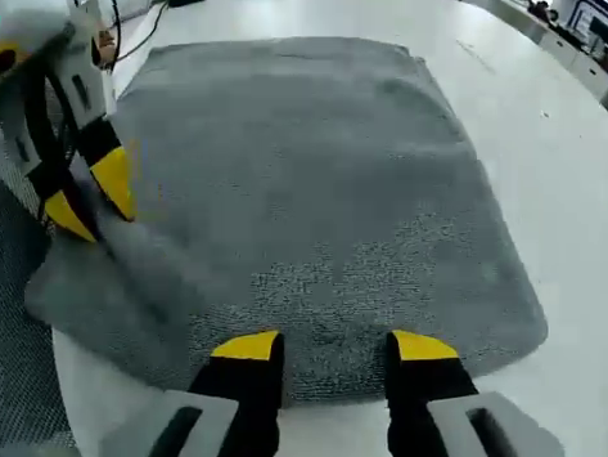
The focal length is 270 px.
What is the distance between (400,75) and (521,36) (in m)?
0.821

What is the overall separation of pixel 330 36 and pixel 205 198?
28.6 cm

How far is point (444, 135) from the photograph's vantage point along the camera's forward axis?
0.201 meters

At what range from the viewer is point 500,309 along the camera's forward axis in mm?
130

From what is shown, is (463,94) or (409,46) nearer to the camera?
(463,94)

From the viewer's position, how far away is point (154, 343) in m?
0.123

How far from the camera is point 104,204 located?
0.528 ft

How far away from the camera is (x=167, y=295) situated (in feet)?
0.441

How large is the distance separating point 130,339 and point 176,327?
3.3cm

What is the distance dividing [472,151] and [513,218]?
0.068 metres

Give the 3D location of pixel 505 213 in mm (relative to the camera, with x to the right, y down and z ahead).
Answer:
(156, -10, 169)

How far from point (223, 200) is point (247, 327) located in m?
0.079

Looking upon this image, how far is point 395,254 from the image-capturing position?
14.9cm

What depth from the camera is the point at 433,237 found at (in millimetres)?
154

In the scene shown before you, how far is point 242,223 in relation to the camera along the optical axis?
158 millimetres

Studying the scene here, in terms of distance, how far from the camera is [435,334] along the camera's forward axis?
128mm

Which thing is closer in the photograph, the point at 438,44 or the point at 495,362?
the point at 495,362

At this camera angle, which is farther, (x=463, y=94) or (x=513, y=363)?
(x=463, y=94)

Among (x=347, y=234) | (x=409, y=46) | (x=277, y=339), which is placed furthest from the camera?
(x=409, y=46)

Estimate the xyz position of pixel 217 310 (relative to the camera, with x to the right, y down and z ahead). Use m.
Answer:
(-0.045, 0.043, 0.133)

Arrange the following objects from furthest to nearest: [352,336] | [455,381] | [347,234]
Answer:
[347,234] → [352,336] → [455,381]

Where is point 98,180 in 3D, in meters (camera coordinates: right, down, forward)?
(-0.126, -0.026, 0.128)

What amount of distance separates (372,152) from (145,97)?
0.776 ft
